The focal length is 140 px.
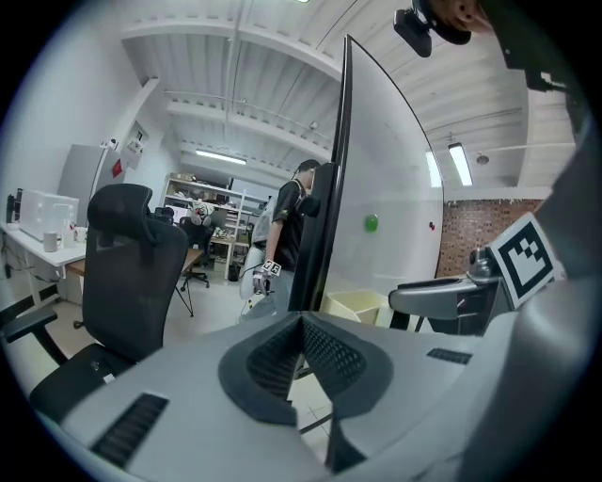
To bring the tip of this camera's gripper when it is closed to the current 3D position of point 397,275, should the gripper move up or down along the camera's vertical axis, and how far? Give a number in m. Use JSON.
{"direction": "down", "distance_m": 0.045}

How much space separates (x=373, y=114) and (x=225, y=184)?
536.4cm

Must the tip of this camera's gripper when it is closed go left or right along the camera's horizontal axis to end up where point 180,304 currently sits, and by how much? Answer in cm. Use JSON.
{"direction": "left", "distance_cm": 153.9}

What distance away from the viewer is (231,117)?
76.16 inches

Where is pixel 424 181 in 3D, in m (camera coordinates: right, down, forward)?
(0.516, -0.244, 0.459)

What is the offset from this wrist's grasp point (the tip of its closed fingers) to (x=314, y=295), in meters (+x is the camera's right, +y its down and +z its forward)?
(0.010, 0.023, 0.077)

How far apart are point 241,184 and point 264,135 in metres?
2.29

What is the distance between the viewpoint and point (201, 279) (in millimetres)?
2078

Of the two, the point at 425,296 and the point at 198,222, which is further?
the point at 198,222

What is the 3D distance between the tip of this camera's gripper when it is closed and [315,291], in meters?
0.08

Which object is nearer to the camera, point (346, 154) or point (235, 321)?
point (346, 154)

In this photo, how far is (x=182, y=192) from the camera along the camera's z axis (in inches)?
128.00

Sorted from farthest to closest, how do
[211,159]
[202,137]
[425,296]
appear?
[211,159], [202,137], [425,296]

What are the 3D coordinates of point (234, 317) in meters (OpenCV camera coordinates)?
(-0.836, 0.984, 1.559)

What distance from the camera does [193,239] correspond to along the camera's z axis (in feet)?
5.76

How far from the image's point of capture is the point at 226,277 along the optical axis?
2616mm

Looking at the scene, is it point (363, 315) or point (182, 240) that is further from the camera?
point (182, 240)

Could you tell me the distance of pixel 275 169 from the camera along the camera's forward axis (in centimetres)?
411.2

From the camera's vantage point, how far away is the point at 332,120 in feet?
6.43

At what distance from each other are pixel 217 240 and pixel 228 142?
8.234 feet

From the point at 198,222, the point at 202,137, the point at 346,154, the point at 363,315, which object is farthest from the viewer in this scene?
the point at 202,137

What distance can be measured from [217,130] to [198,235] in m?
2.55

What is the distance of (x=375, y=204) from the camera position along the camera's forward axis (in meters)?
0.24

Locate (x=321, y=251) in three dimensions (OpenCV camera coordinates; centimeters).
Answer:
(2.5, 1.6, 17.8)

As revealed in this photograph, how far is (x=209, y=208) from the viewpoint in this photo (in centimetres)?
180.7

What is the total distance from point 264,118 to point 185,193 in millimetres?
3049

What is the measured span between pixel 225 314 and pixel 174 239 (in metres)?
1.62
